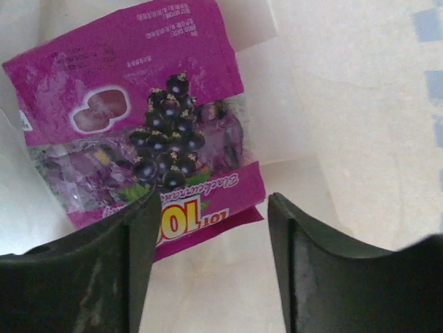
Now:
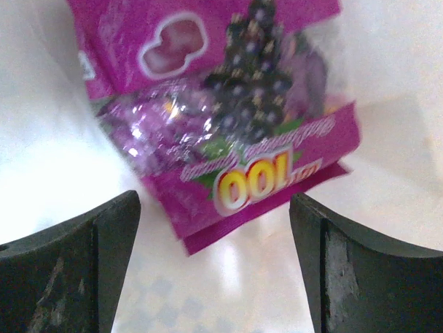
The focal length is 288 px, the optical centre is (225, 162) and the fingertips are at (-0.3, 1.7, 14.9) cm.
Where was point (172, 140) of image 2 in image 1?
[98, 184]
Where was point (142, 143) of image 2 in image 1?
[72, 184]
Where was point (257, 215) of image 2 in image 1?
[172, 252]
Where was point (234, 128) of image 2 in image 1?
[151, 178]
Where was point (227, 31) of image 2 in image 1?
[148, 100]
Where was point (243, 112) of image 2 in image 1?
[161, 165]
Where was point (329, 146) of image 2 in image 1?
[235, 197]
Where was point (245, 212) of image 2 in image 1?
[161, 250]
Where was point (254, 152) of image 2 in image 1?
[167, 199]
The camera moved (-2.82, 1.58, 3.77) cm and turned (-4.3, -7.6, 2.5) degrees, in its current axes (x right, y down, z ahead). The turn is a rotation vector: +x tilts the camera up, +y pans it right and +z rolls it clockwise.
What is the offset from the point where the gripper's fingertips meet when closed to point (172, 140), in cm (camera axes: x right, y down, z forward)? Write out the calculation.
In image 1: (98, 184)
Lens distortion: small
Corrected for the turn = (98, 184) rotated by (4.3, 7.6, -2.5) degrees = (142, 166)
Parallax in x = 142 - 172 = -30 px
Pixels from centre = 142 - 225 = -83 px
Depth = (focal length * move right - pixels from centre * move ahead) / parallax = (288 * (-2.82) - (-83) * 3.77) / (-30) = (-812.16 - (-312.91)) / (-30) = -499.25 / (-30) = 16.6 cm
Right of the camera = (x - centre x) * depth / focal length = (172 - 225) * 16.6 / 288 = -3.1 cm
Down from the camera = (y - centre y) * depth / focal length = (140 - 162) * 16.6 / 288 = -1.3 cm
Offset = (right, down, depth) - fingertips = (-3.1, -1.3, 16.6) - (-0.3, 1.7, 14.9) = (-2.8, -3.0, 1.7) cm
Between the fingers? no
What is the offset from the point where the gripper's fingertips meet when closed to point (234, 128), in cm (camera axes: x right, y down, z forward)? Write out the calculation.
In image 1: (151, 178)
Lens distortion: small
Corrected for the turn = (151, 178) rotated by (4.3, 7.6, -2.5) degrees = (191, 159)
Parallax in x = 191 - 234 = -43 px
Pixels from centre = 191 - 225 = -34 px
Depth = (focal length * move right - pixels from centre * move ahead) / parallax = (288 * (-2.82) - (-34) * 3.77) / (-43) = (-812.16 - (-128.18)) / (-43) = -683.98 / (-43) = 15.9 cm
Right of the camera = (x - centre x) * depth / focal length = (234 - 225) * 15.9 / 288 = 0.5 cm
Down from the camera = (y - centre y) * depth / focal length = (128 - 162) * 15.9 / 288 = -1.9 cm
Offset = (right, down, depth) - fingertips = (0.5, -1.9, 15.9) - (-0.3, 1.7, 14.9) = (0.8, -3.6, 1.0) cm
Between the fingers? no
